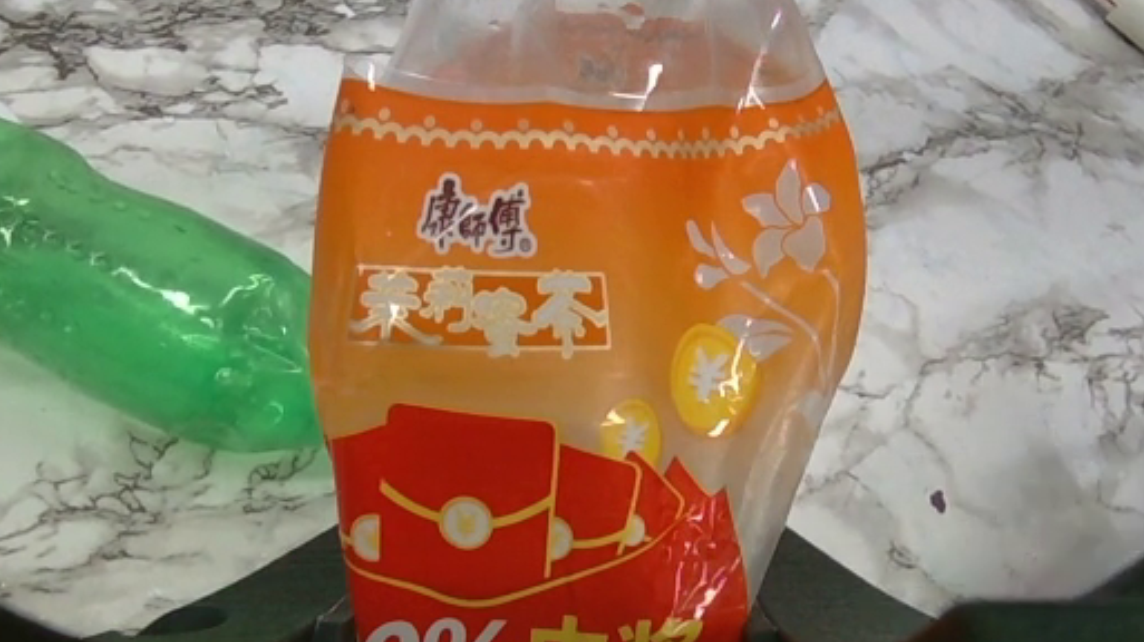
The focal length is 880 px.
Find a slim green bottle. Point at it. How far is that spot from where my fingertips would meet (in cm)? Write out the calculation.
Where the fingertips would meet: at (576, 458), depth ≈ 14.9 cm
Slim green bottle: at (150, 304), depth ≈ 22.9 cm
Ahead = object depth − fingertip depth = 22.9 − 14.9 = 8.0 cm
Right of the fingertips ≈ -11.6 cm
Down from the fingertips ≈ -3.0 cm
Total distance = √(ahead² + right² + down²) = √(8.0² + (-11.6)² + (-3.0)²) = 14.4 cm
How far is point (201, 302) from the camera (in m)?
0.23
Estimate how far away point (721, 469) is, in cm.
7.9
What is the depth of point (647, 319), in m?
0.08
